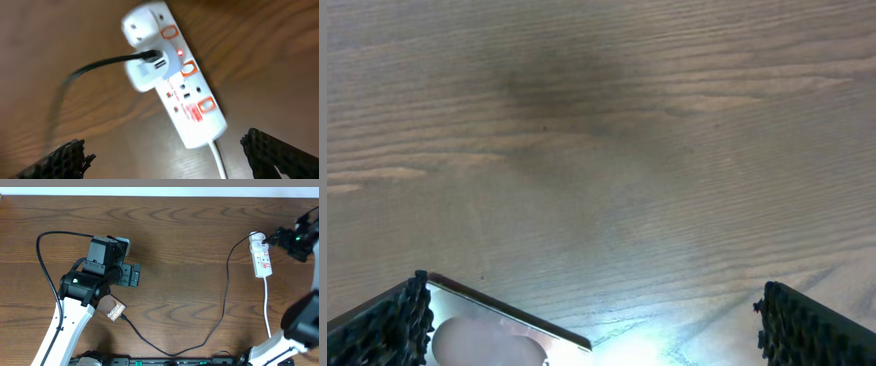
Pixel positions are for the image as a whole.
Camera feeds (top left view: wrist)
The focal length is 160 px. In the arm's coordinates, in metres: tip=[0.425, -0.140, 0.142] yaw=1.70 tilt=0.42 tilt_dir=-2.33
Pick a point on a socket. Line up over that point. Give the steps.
Socket: at (192, 101)
Where the gripper would land: (184, 105)
Gap right in the image ≈ 0.010 m
Gap up in the image ≈ 0.006 m
Image right, in the arm's axes = (cos(yaw), sin(yaw)) = (cos(1.70), sin(1.70)) = (-0.129, 0.992)
Image up, in the arm's axes = (-sin(yaw), cos(yaw)) = (-0.992, -0.129)
Move = gap right · image right + gap up · image up = 0.010 · (-0.129, 0.992) + 0.006 · (-0.992, -0.129) = (-0.007, 0.009) m
Target = tip + move = (0.425, -0.140) + (-0.007, 0.009) = (0.418, -0.131) m
Distance to move = √((-0.007)² + 0.009²) = 0.011 m
Lined up to begin with (within 0.02 m)? 0.011 < 0.02, so yes
